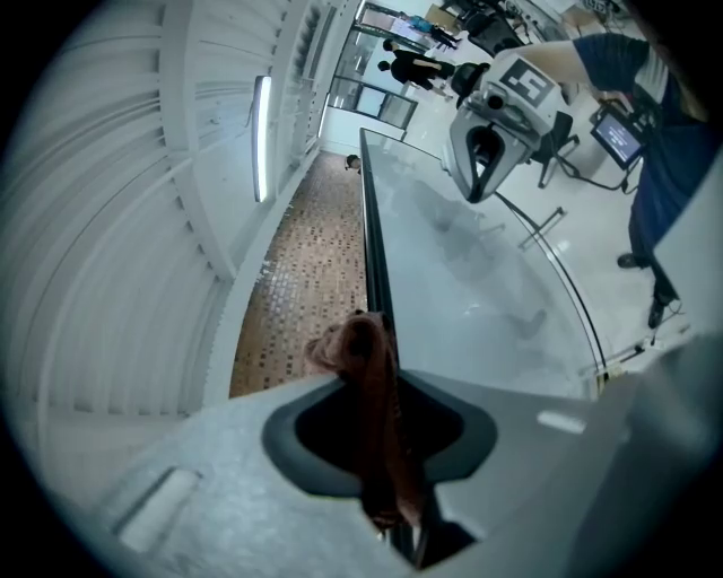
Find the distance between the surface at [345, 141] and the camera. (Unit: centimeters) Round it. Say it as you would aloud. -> Three hundred sixty-eight centimetres
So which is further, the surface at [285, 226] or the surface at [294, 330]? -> The surface at [285, 226]
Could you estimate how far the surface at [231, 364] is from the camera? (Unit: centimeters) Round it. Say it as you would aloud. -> One hundred fifteen centimetres
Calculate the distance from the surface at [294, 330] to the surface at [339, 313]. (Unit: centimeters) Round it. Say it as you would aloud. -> Fifty centimetres
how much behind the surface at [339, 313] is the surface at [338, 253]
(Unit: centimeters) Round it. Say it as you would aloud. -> Forty-seven centimetres
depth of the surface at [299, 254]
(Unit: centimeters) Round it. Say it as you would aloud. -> Two hundred five centimetres
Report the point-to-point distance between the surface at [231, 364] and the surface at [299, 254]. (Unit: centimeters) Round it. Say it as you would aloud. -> One hundred forty-three centimetres
